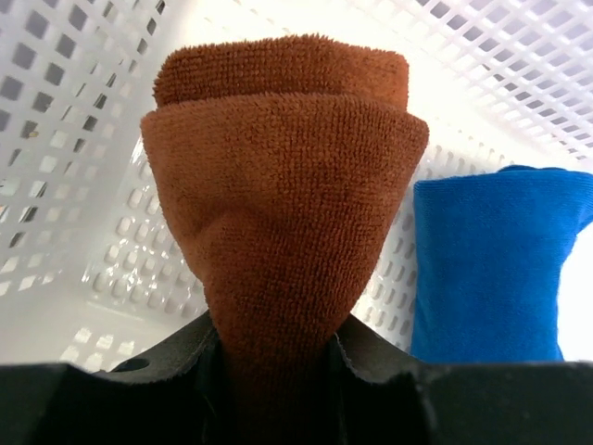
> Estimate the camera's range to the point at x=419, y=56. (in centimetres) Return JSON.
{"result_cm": 20.1}
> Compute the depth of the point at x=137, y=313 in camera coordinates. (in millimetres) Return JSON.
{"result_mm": 193}
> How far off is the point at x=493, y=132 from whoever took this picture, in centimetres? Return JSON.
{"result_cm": 22.7}
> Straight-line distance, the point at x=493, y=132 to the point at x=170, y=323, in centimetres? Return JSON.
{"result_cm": 22.5}
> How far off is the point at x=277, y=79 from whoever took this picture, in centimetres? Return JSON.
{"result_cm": 8.0}
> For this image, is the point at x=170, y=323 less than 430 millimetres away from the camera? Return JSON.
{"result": true}
